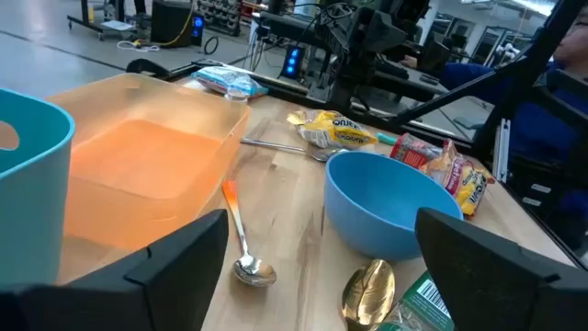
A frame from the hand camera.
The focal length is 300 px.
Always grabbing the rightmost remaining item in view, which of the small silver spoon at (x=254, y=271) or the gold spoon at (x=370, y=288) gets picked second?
the small silver spoon
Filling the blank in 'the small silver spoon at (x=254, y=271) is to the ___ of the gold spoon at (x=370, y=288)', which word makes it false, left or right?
right
